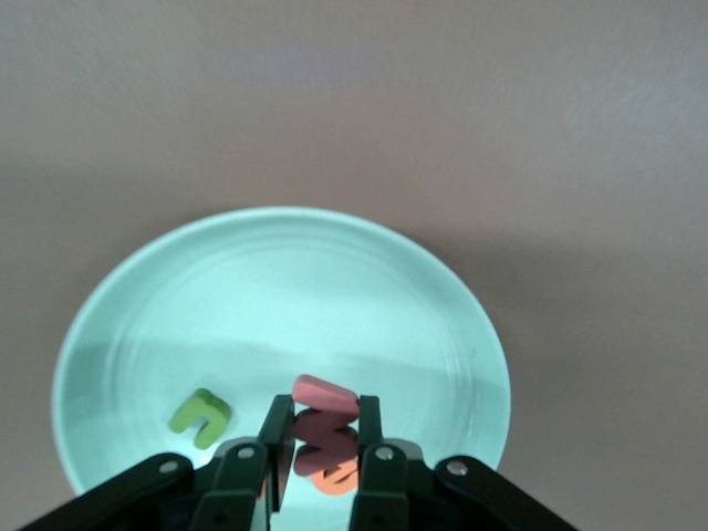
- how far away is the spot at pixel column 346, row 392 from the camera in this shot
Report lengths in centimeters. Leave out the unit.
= 15.5
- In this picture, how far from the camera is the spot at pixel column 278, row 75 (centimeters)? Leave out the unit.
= 17.4
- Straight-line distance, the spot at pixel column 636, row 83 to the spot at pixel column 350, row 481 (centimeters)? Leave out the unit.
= 23.0
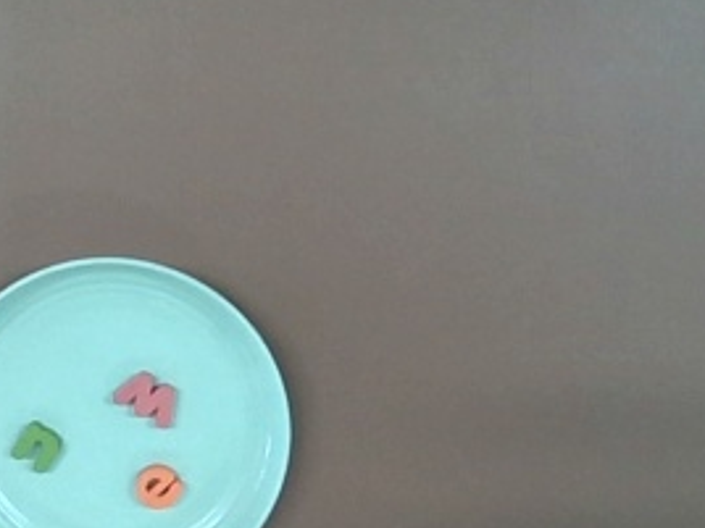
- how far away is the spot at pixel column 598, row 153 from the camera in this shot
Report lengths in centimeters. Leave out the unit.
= 59.0
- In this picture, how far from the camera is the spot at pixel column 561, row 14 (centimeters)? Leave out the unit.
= 58.0
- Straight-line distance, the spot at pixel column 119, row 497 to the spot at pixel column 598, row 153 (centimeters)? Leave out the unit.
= 32.8
